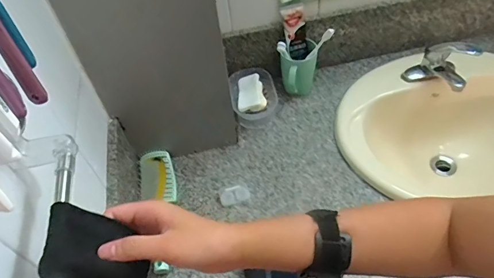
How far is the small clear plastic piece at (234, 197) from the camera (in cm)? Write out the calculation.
Edges: (219, 199), (249, 191)
True span ≈ 6.1 cm
Span in the image = √((249 − 219)² + (199 − 191)²) = 31 px
Focal length ≈ 390 px
Distance from the camera = focal length × true span ÷ span in the image = 390 × 6.1 ÷ 31 = 76.7 cm
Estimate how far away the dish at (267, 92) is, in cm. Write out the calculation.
Edges: (243, 69), (263, 127)
True span ≈ 14.3 cm
Span in the image = √((263 − 243)² + (127 − 69)²) = 61 px
Distance from the camera = focal length × true span ÷ span in the image = 390 × 14.3 ÷ 61 = 91.4 cm
